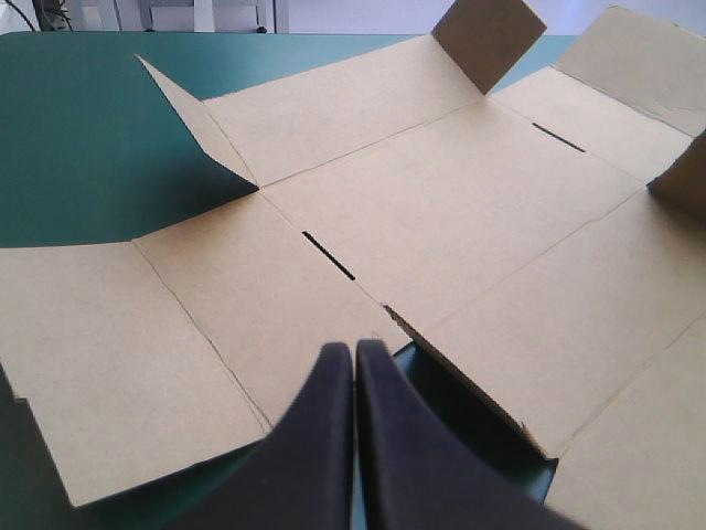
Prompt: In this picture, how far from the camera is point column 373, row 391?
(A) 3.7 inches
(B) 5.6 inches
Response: A

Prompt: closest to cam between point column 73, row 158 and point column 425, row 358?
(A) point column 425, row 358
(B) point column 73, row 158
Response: A

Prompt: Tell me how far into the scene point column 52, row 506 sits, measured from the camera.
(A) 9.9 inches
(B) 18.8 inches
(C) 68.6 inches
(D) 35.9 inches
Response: A

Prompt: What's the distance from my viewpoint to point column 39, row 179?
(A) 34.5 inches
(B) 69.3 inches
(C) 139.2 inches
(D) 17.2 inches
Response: D

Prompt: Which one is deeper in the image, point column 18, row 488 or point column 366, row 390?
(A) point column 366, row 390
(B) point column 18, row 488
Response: B

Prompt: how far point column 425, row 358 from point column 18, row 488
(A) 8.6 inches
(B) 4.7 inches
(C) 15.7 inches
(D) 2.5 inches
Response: A

